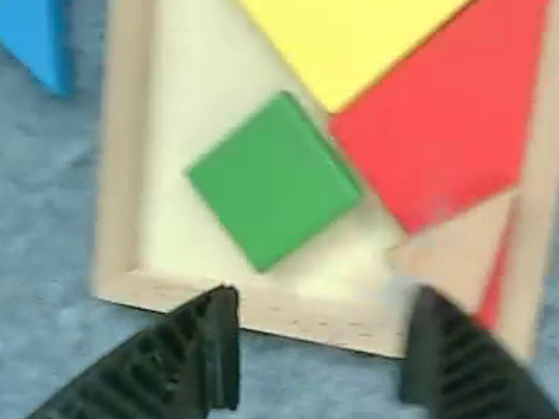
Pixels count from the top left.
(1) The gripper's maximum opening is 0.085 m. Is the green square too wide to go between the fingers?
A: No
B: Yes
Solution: A
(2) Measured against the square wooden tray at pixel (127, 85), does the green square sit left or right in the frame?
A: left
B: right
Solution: B
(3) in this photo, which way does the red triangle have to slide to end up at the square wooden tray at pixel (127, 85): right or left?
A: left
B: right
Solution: A
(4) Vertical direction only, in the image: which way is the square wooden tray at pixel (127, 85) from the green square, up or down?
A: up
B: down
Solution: A
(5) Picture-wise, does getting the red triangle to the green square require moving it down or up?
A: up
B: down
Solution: B
